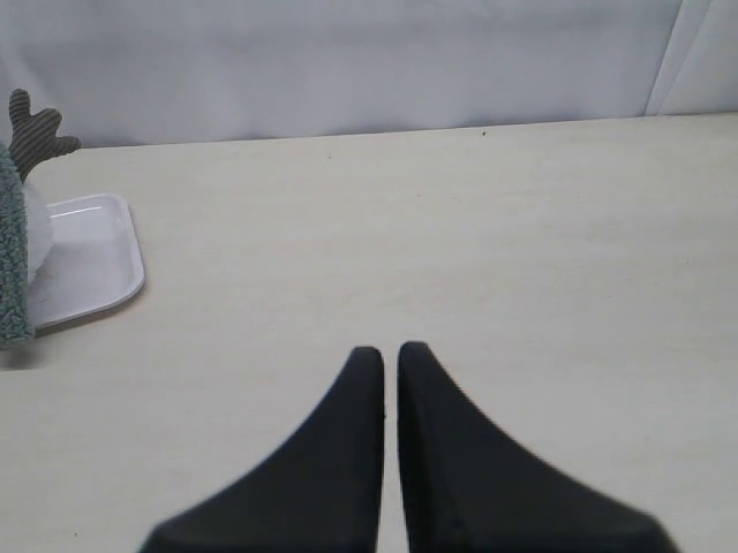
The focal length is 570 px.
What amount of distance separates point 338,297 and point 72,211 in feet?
0.995

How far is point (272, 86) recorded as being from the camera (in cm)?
67.5

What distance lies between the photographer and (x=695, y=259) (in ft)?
1.534

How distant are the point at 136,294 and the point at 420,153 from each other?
347mm

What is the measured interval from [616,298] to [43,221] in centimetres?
44.0

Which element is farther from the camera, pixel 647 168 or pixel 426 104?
pixel 426 104

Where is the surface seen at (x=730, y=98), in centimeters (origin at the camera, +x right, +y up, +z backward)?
(44.2, 19.0, -69.9)

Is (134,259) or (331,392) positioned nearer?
(331,392)

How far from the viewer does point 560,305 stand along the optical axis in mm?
425

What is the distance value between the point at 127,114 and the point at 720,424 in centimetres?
66.1

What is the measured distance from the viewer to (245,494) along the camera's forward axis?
0.210ft

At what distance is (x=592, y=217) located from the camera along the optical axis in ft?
1.731

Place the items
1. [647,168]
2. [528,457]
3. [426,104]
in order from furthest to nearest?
[426,104]
[647,168]
[528,457]

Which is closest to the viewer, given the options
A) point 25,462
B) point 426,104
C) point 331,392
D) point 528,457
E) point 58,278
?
point 528,457

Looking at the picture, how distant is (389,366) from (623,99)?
1.690 feet

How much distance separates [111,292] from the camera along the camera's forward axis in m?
0.455

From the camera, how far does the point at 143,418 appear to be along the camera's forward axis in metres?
0.350

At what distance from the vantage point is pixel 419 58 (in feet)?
2.179

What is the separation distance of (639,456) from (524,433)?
0.062m

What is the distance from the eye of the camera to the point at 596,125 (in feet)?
2.321

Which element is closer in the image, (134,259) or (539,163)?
(134,259)

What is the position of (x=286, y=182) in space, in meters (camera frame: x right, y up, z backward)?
(-0.087, 0.076, -0.604)

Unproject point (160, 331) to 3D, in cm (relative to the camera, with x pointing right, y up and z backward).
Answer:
(-15.1, -5.6, -41.7)
